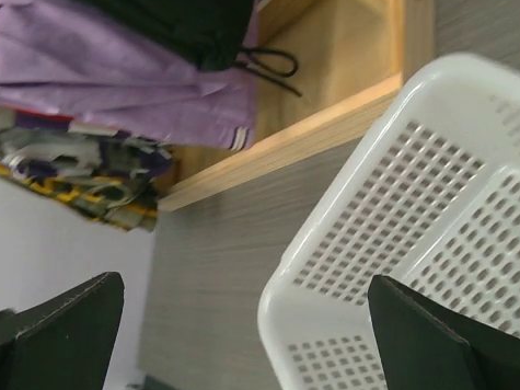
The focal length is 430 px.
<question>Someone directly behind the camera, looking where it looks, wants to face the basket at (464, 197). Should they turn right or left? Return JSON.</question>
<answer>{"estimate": "right"}</answer>
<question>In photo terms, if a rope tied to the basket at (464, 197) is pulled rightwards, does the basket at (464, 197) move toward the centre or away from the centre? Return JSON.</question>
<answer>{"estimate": "away from the centre"}</answer>
